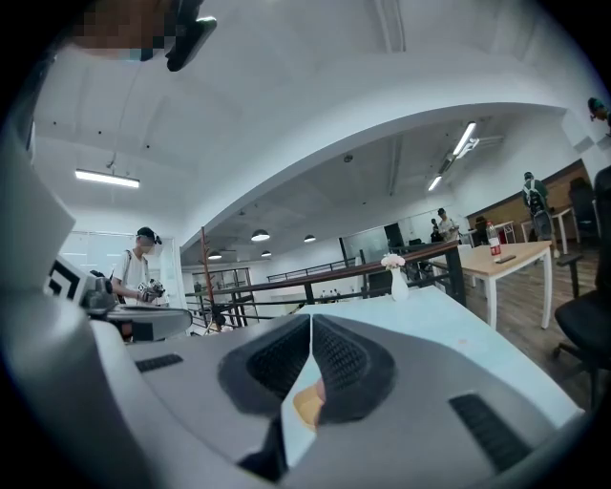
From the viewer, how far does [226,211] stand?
2002 mm

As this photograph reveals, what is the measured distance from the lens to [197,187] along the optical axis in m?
2.60

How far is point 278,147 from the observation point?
153.6 cm

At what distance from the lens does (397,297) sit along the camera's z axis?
2.469 feet

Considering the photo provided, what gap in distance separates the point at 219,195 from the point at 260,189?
943 mm

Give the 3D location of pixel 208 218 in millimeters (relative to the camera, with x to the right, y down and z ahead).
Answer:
(-1802, -455, 2191)

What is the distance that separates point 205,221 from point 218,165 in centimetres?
105.2

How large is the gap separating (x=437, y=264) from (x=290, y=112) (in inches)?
101.32

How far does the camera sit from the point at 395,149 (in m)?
2.99

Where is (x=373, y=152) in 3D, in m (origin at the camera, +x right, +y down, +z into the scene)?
(1.605, -2.376, 3.188)

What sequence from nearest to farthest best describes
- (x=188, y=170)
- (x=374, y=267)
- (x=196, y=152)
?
(x=374, y=267) → (x=196, y=152) → (x=188, y=170)

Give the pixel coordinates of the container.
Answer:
[306, 405]

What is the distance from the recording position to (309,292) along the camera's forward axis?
133.2 centimetres

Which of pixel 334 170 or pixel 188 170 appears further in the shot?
pixel 334 170

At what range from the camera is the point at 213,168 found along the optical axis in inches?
89.79

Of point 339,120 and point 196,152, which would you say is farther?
point 196,152

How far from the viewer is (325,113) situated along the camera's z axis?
1283 millimetres

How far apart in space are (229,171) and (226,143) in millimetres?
727
